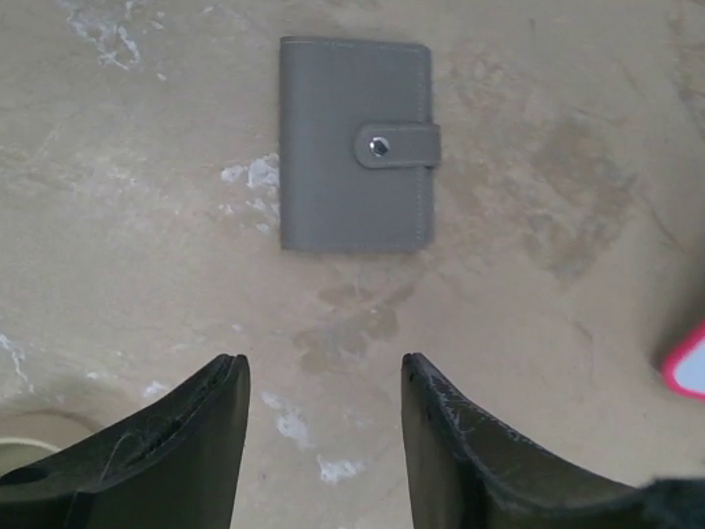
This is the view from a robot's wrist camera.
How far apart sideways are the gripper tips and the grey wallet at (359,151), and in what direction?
right 1.0 centimeters
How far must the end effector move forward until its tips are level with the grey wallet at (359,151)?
15.4 centimeters
